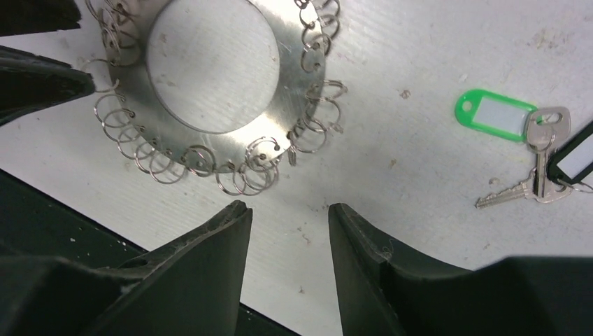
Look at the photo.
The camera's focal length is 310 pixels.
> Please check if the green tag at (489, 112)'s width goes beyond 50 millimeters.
no
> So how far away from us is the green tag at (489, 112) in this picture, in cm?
17.4 centimeters
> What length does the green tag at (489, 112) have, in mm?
41 millimeters
